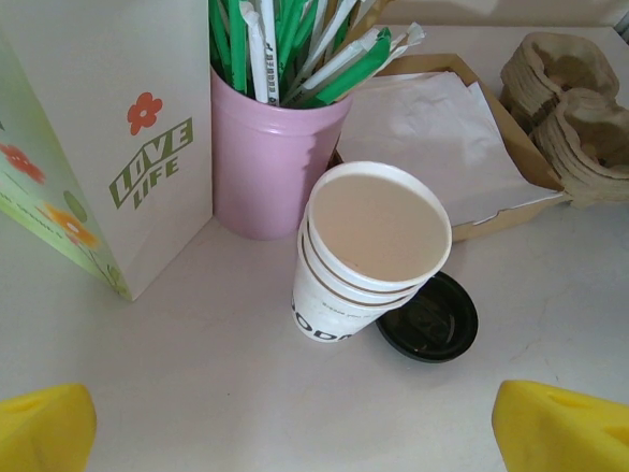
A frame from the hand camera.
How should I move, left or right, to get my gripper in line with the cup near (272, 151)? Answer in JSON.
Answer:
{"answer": "left"}
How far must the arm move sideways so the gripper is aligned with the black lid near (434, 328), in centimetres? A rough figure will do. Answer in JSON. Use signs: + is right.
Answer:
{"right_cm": 13}
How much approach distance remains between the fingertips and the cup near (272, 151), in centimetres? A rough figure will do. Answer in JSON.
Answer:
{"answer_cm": 23}
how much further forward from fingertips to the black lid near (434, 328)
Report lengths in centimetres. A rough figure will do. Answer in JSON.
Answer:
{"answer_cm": 23}
